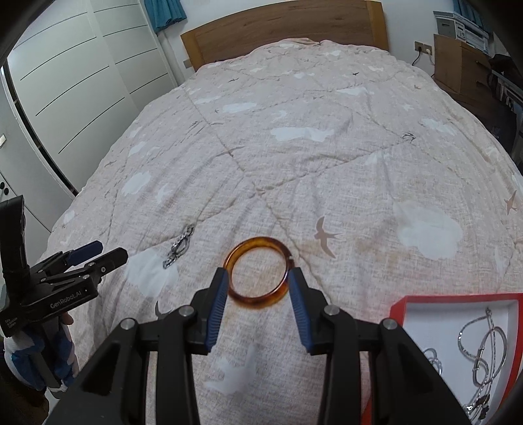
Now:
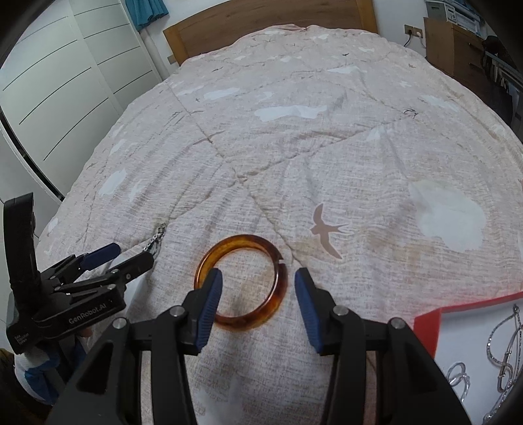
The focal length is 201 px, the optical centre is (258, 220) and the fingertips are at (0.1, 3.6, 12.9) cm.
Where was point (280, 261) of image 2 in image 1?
[290, 257]
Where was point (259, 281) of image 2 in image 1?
[273, 272]
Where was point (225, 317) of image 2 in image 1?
[246, 298]
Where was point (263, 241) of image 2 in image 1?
[277, 242]
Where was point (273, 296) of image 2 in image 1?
[283, 283]
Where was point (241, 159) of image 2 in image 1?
[259, 175]
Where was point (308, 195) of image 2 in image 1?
[313, 209]
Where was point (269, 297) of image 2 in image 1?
[280, 284]
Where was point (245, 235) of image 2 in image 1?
[263, 237]
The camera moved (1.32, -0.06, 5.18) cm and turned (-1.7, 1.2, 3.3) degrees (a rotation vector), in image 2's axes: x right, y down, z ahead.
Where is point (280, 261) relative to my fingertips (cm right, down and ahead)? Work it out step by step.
In image 1: (290, 257)
Lens distortion: small
With the camera's turn undone = (290, 257) rotated by (1.7, -1.2, -3.3) degrees = (287, 249)
Shift in y = 249 - 261 = -12 px
Pixels from centre = 249 - 220 = 29 px
Depth = (focal length · move down - pixels from centre · move ahead) / shift = (201 · (-0.06) - 29 · 5.18) / (-12) = (-12.06 - 150.22) / (-12) = -162.28 / (-12) = 13.5 cm
Right of the camera = (x - centre x) · depth / focal length = (280 - 258) · 13.5 / 201 = 1.5 cm
Down from the camera = (y - centre y) · depth / focal length = (261 - 220) · 13.5 / 201 = 2.8 cm
From the fingertips = (right, down, depth) - fingertips = (1.5, 2.8, 13.5) - (0.1, 3.6, 12.9) = (1.4, -0.8, 0.6) cm
Is that point where the fingertips would close? maybe
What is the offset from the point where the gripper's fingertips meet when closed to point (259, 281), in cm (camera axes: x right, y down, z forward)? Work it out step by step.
In image 1: (273, 272)
Lens distortion: small
With the camera's turn undone = (273, 272) rotated by (1.7, -1.2, -3.3) degrees = (271, 265)
Shift in y = 265 - 281 = -16 px
Pixels from centre = 265 - 220 = 45 px
Depth = (focal length · move down - pixels from centre · move ahead) / shift = (201 · (-0.06) - 45 · 5.18) / (-16) = (-12.06 - 233.1) / (-16) = -245.16 / (-16) = 15.3 cm
Right of the camera ≈ 0.1 cm
Down from the camera ≈ 4.8 cm
From the fingertips = (right, down, depth) - fingertips = (0.1, 4.8, 15.3) - (0.1, 3.6, 12.9) = (0.0, 1.2, 2.4) cm
Is that point where the fingertips would close? no
